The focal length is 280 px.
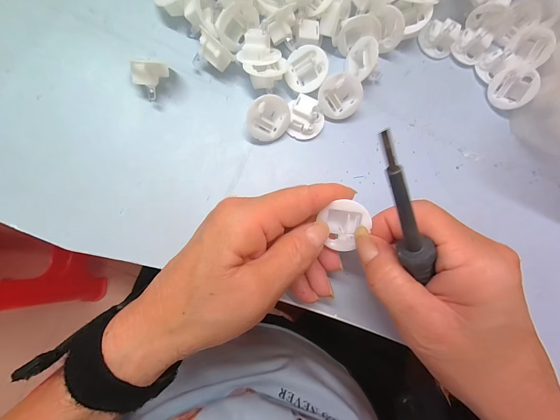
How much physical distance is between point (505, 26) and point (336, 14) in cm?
14.7

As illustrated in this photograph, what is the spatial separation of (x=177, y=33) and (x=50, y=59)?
0.089 meters

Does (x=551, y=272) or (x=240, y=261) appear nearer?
(x=240, y=261)

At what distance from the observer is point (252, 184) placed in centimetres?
20.9

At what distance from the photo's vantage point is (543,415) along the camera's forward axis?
126mm

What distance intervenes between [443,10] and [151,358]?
34.4 centimetres

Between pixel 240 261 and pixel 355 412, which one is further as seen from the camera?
pixel 355 412

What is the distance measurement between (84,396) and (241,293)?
90mm

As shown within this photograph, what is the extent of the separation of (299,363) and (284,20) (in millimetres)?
296

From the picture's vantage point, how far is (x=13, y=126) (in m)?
0.189

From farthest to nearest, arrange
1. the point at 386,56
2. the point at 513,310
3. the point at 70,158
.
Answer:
the point at 386,56
the point at 70,158
the point at 513,310

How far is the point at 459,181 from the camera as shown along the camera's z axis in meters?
0.235

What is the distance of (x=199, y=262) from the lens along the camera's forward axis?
132 millimetres

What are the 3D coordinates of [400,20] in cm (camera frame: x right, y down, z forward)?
(9.1, -14.3, 21.1)

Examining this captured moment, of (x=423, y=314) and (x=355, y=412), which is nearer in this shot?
(x=423, y=314)

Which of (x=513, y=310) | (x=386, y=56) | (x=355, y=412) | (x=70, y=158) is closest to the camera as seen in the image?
(x=513, y=310)

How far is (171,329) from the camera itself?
0.419ft

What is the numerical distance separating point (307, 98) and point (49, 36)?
18.8 cm

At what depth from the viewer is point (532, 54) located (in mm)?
235

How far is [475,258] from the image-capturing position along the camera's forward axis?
12.5 cm

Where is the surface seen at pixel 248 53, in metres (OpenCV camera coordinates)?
(-0.022, -0.112, 0.200)

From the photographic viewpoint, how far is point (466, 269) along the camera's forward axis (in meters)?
0.125

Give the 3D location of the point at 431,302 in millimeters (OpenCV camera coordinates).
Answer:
(74, 45, 135)
